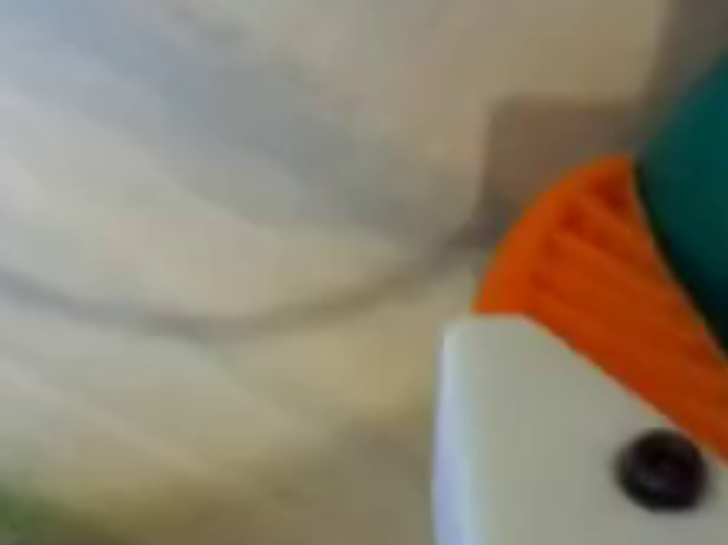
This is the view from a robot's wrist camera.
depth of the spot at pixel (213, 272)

0.226 metres.

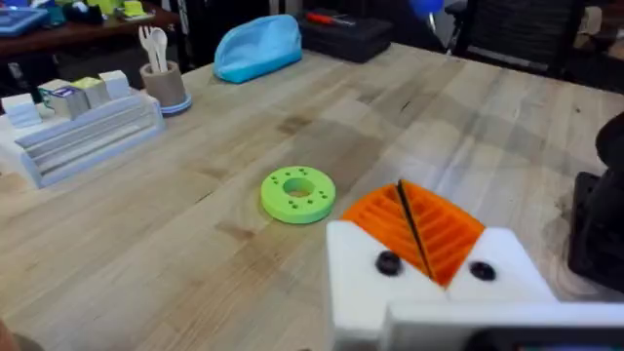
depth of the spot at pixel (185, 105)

0.592 metres.

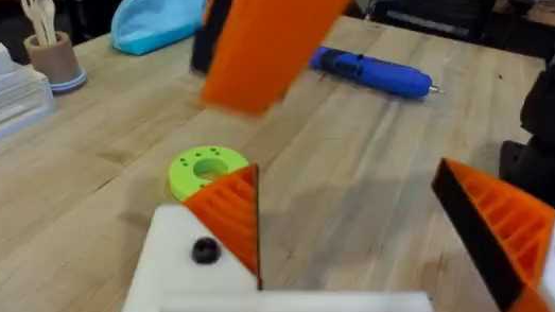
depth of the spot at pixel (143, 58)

0.654 metres.

